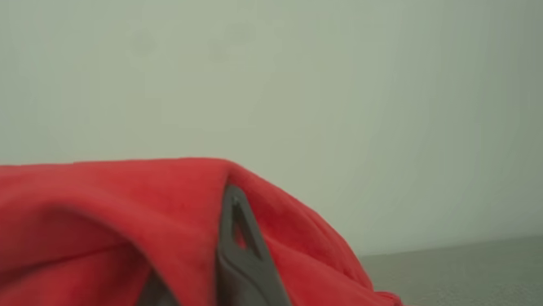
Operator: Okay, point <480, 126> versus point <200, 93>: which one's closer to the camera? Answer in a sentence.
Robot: Pretty sure it's point <200, 93>.
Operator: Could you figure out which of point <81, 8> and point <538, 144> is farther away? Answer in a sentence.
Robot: Point <538, 144> is deeper.
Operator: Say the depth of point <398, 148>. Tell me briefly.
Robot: Looks like 635 millimetres.
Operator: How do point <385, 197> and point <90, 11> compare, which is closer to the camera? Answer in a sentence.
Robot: The nearer one is point <90, 11>.
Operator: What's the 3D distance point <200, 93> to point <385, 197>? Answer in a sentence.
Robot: I get 336 millimetres.
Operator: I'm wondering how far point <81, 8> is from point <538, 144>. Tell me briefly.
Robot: approx 717 millimetres
